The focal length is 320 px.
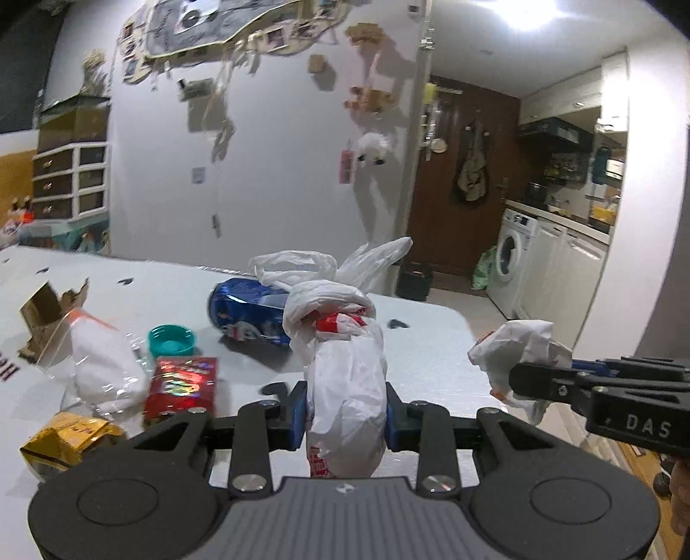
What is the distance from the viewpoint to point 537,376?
0.14 m

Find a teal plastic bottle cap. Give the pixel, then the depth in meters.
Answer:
(171,339), 0.298 meters

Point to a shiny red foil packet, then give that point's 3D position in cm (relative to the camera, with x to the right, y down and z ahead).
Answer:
(183, 386), at (-11.9, 5.3, 21.5)

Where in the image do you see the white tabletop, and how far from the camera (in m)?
(423,328), 0.409 m

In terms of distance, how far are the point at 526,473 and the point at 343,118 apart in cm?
97.7

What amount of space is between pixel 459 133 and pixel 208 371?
309.1cm

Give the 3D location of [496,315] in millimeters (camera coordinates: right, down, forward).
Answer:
(1222, 11, 2406)

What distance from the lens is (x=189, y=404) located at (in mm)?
198

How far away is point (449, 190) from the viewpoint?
108.24 inches

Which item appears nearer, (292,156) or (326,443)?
(326,443)

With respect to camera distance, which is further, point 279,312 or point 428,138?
point 428,138

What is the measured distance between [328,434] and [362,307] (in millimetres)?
78

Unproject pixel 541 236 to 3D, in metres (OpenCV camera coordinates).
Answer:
(1.375, -0.549, 1.912)

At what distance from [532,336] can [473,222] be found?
3.05 m

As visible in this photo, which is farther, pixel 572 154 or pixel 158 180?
pixel 572 154

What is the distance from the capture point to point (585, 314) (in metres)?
1.35

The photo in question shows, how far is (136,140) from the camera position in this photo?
0.90 m

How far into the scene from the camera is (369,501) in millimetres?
57

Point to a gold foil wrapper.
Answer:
(65,442)

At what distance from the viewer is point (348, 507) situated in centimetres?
5.5

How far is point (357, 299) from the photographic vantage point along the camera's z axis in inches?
6.53
